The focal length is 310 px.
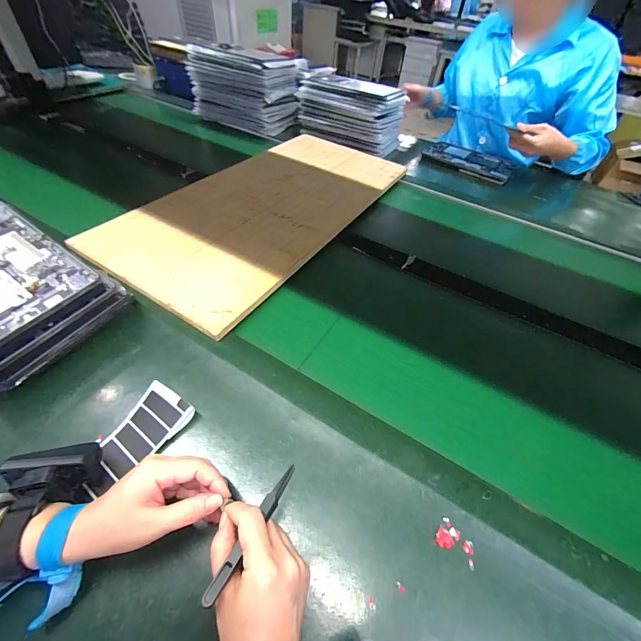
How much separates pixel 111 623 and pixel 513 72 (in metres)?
1.386

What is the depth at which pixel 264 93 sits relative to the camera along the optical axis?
0.858m

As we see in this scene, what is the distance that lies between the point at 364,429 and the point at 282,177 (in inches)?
24.20

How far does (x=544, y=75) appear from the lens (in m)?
0.861

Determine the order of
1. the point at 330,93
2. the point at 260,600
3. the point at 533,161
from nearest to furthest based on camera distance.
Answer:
the point at 260,600, the point at 330,93, the point at 533,161

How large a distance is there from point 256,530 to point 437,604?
184mm

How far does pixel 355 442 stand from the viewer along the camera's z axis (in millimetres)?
349

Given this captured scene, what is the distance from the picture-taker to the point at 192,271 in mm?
494

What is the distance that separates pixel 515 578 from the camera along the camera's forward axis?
284 mm

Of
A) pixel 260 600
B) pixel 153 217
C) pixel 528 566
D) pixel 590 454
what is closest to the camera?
pixel 260 600

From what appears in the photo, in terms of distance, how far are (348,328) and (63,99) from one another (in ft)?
4.171

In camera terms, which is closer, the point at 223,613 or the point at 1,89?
the point at 223,613

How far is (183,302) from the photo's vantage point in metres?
0.444

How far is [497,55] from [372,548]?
4.298 ft

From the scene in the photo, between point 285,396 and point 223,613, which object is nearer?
point 223,613

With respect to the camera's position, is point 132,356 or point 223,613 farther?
point 132,356

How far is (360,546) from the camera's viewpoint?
29.3 centimetres

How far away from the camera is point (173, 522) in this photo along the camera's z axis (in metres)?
0.247

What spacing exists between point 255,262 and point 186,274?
110 mm

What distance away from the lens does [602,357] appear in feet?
1.578

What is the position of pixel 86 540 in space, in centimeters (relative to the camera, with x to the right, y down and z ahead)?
(-18.3, 17.2, 23.9)

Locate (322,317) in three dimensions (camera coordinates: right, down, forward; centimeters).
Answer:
(0.3, -0.5, 48.2)

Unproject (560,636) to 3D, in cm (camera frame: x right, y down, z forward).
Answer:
(20.6, 27.1, 26.2)
